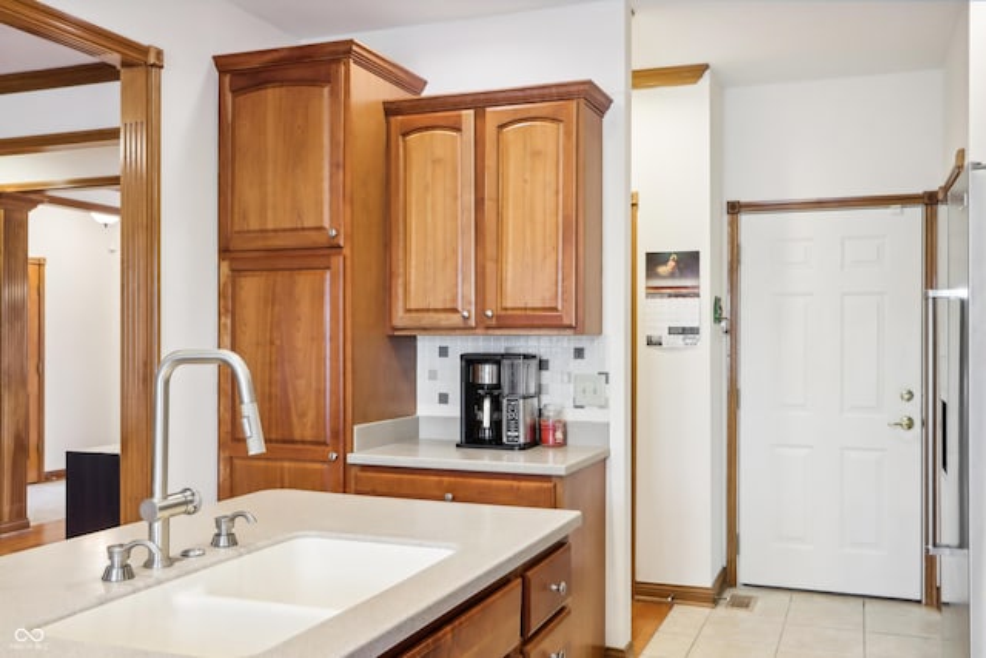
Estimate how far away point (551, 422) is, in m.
3.84
